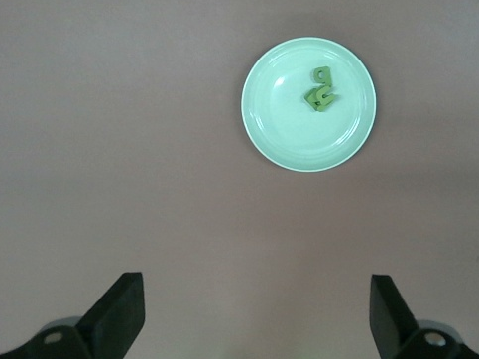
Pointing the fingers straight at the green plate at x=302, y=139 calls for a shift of 4.4 centimetres to the right and 4.2 centimetres up.
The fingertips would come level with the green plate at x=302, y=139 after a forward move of 44.6 centimetres.
